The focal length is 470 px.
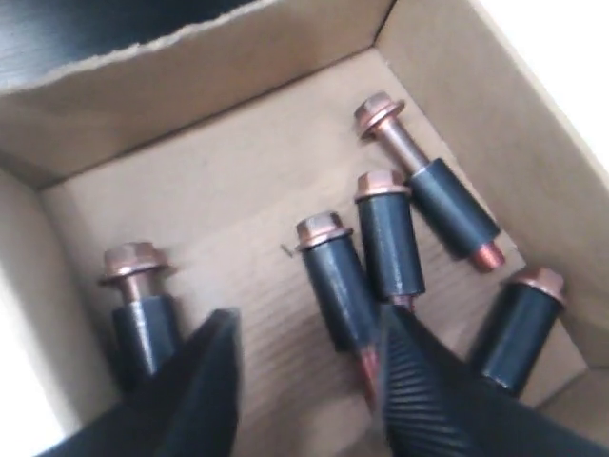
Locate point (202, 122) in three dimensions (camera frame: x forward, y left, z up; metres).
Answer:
(0.168, 0.037, 0.031)

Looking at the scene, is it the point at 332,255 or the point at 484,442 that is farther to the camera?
the point at 332,255

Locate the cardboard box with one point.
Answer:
(191, 86)

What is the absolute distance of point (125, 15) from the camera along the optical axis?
0.17m

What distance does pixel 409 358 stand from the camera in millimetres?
91

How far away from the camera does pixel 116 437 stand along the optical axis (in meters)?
0.07

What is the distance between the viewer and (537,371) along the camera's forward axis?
0.549 feet

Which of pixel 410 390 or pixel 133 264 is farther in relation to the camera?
pixel 133 264

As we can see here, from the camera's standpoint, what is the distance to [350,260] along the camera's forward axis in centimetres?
15.1

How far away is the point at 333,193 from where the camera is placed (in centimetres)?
17.0

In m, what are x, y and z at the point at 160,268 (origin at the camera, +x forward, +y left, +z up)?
(0.150, 0.046, -0.019)

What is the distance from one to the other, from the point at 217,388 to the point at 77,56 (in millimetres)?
132

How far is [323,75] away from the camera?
0.18m

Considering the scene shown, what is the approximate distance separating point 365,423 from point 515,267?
7.8 cm

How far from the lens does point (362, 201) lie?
0.529 ft

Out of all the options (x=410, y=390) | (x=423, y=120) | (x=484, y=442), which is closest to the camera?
(x=484, y=442)
